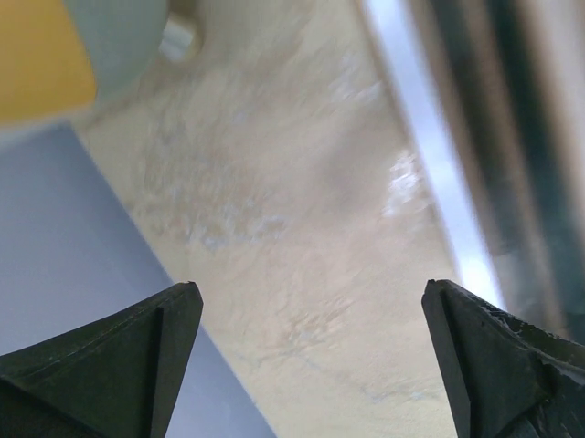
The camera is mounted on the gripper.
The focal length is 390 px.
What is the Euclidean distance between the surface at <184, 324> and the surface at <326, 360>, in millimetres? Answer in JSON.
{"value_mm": 174}
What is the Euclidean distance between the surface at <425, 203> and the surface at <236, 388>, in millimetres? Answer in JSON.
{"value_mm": 235}
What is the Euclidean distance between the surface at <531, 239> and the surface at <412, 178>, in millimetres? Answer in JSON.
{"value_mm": 70}
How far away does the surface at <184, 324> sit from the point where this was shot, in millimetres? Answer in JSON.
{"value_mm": 137}
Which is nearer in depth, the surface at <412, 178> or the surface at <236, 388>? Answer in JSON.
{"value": "surface at <412, 178>"}
